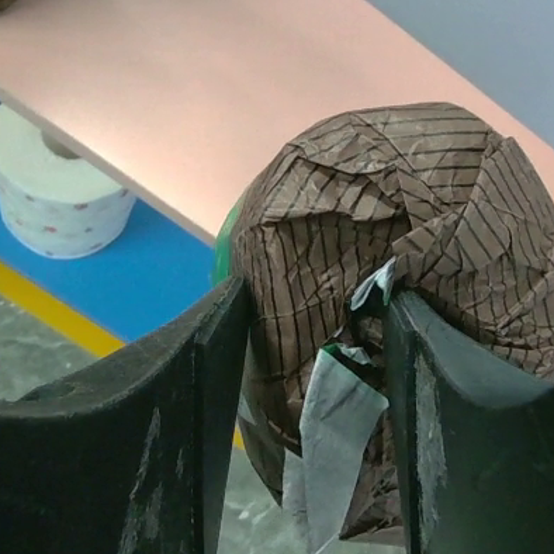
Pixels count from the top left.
Prompt: Side of the roll near [63, 207] with respect to the end effector: left or right?
Response: left

Prompt: Still short of the roll near [63, 207] after the jaws advance 30 centimeters straight ahead?
Response: no

